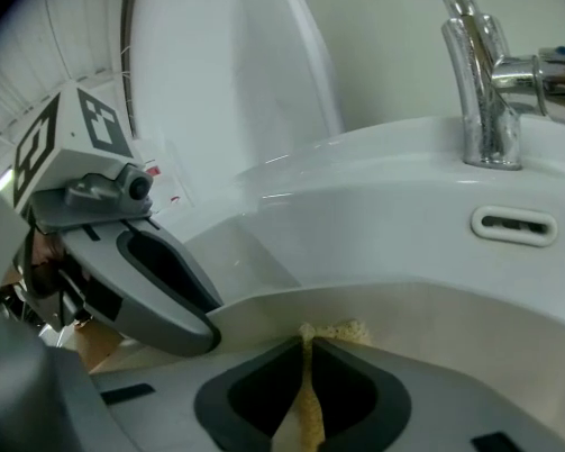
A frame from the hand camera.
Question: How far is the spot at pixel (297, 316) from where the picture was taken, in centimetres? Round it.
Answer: approx. 11 centimetres

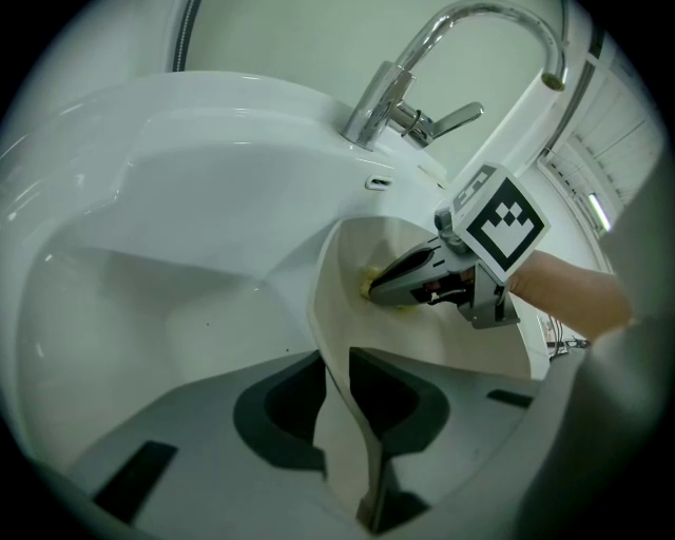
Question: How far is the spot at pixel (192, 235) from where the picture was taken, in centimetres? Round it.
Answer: approx. 9 centimetres

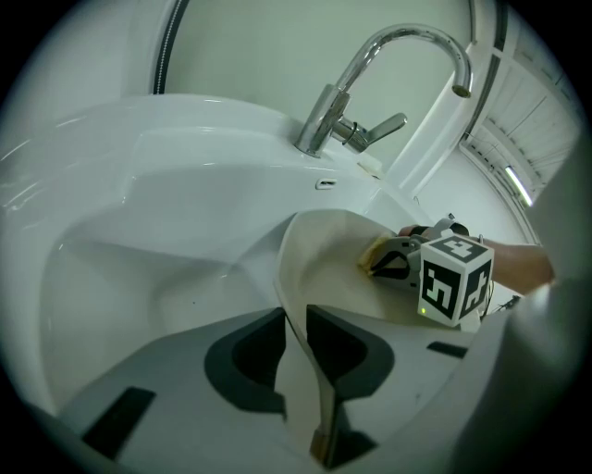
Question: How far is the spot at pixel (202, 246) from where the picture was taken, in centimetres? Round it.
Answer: approx. 12 centimetres

